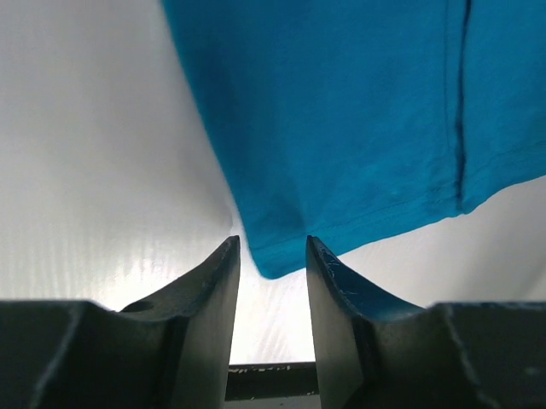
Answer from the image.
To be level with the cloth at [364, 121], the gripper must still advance 4.0 cm.
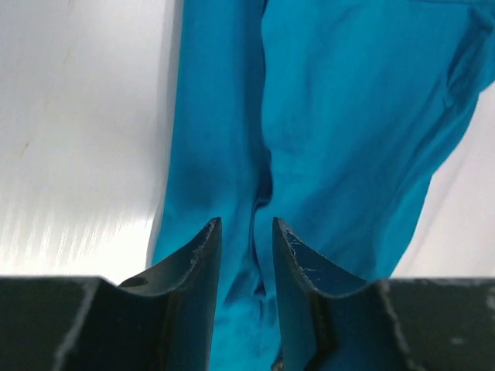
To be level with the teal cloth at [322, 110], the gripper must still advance 6.6 cm.
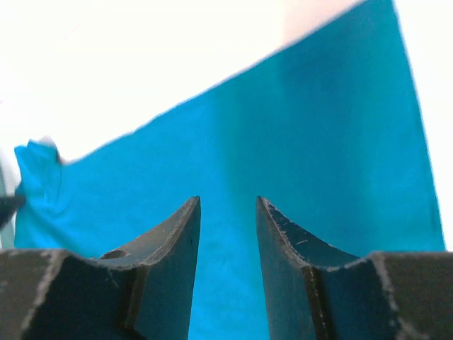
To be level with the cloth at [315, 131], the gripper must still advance 5.6 cm.
